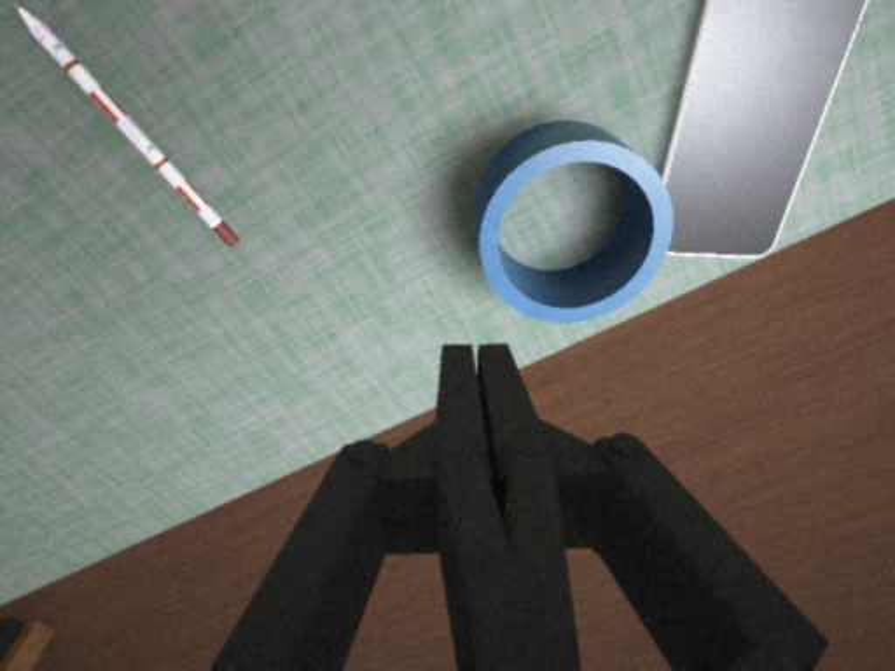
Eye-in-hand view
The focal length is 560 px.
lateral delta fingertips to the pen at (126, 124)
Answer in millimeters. The TCP must translate sideways to align with the pen at (126, 124), by 159 mm to the left.
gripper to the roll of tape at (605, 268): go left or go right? Measured against the claw, the roll of tape at (605, 268) lies right.
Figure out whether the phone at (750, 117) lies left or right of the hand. To grasp the phone at (750, 117), the jaws have to slide right.
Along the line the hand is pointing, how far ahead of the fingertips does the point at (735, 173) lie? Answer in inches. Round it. The fingertips would come level with the point at (735, 173) after a forward move of 8 in.
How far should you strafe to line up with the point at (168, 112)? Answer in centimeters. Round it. The left/right gap between the gripper fingers and the point at (168, 112) measures 14 cm to the left.
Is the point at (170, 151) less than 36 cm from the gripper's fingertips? yep
